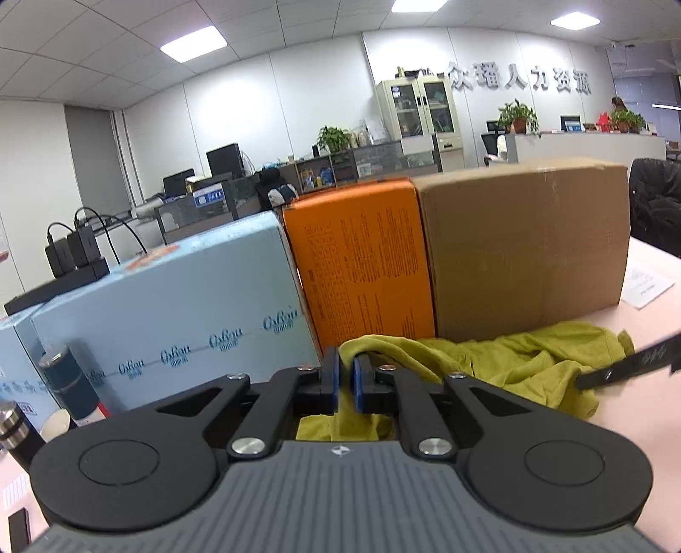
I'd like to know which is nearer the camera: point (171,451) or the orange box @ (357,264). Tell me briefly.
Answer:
I'd say point (171,451).
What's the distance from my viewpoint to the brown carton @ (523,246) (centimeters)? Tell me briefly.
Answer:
About 46.6 cm from the camera.
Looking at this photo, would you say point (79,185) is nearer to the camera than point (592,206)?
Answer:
No
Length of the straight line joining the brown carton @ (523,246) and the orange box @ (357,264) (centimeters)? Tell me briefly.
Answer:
I get 28.0 cm.
